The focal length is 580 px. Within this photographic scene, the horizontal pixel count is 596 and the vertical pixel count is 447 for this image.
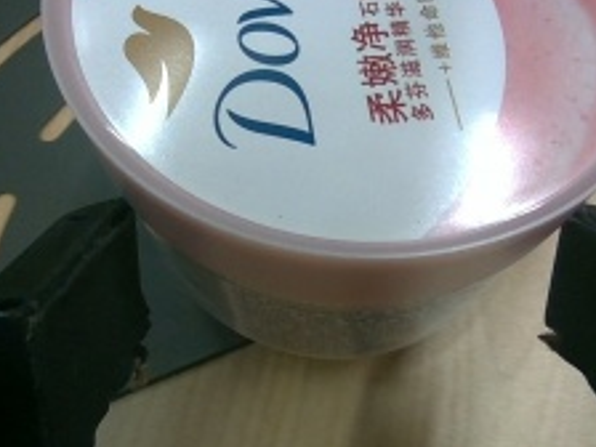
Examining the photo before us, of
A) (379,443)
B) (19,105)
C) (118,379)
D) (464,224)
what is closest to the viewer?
(464,224)

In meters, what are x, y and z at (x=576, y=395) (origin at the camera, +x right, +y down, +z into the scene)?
(0.072, 0.044, 0.149)

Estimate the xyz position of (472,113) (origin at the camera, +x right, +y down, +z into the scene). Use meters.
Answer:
(0.021, -0.013, 0.069)

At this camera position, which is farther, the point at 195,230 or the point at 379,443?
the point at 379,443

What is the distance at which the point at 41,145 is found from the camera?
189 mm

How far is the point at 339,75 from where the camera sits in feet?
0.23

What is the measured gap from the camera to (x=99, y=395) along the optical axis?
8.1 cm

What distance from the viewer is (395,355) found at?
0.16 m

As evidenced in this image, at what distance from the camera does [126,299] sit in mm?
89

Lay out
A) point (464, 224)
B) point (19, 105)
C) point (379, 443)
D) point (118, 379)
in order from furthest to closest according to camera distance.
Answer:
point (19, 105) > point (379, 443) > point (118, 379) > point (464, 224)

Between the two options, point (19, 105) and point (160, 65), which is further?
point (19, 105)

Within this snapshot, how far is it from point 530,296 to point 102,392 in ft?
0.40

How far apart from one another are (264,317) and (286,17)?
4.6 centimetres

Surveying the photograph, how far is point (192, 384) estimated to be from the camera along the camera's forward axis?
156 mm

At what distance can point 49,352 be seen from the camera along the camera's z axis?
68mm

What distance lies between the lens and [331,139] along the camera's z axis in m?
0.07

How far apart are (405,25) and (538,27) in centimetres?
1.7

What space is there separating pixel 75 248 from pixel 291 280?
31 mm

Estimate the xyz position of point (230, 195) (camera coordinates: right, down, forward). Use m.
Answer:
(-0.008, -0.003, 0.066)

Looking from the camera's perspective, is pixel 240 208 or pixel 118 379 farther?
pixel 118 379

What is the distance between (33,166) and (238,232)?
0.482 ft

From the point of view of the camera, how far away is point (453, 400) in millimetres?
150
